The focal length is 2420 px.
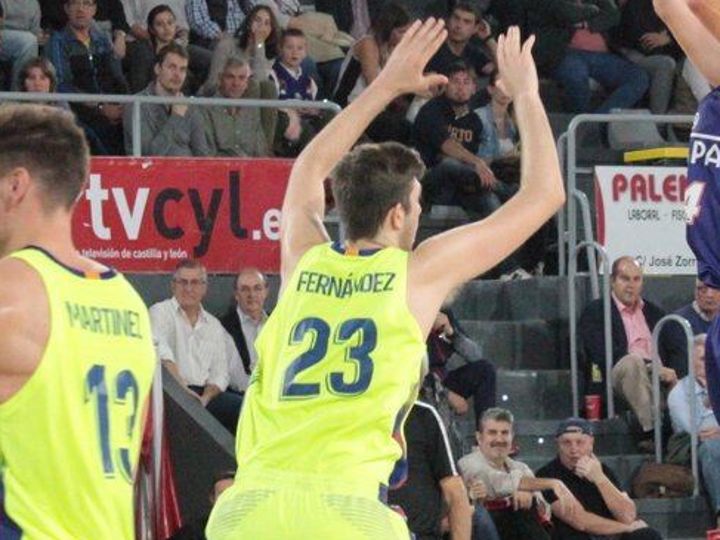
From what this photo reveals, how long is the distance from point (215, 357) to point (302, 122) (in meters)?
2.57

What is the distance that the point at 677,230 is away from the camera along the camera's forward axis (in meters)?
17.5

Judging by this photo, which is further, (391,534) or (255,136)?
(255,136)

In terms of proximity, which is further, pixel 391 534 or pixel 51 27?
pixel 51 27

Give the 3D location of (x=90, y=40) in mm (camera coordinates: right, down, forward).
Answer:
(-1922, -1638, 17399)

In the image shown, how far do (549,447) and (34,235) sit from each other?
443 inches

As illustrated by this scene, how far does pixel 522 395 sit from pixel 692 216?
896 cm

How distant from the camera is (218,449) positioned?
14417 millimetres

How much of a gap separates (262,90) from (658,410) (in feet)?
12.2

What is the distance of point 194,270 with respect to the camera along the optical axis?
601 inches

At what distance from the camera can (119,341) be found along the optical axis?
559 centimetres

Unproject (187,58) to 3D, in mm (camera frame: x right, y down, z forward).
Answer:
(-1219, -1493, 17153)

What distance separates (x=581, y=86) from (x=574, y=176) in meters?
2.47

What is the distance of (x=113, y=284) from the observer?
5.68 m

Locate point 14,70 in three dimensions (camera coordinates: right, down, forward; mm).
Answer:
(-2411, -1392, 16998)

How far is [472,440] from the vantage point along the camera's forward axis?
1578 centimetres

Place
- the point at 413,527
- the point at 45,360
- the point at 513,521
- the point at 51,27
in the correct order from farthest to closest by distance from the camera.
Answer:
the point at 51,27 → the point at 513,521 → the point at 413,527 → the point at 45,360

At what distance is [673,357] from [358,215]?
9.88 metres

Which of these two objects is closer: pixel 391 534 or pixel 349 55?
pixel 391 534

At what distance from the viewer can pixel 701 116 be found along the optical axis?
7959 mm

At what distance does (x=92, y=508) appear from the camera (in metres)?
5.49

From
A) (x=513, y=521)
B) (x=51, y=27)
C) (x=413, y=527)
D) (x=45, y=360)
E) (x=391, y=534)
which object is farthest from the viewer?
(x=51, y=27)

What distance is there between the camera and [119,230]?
15.8 m
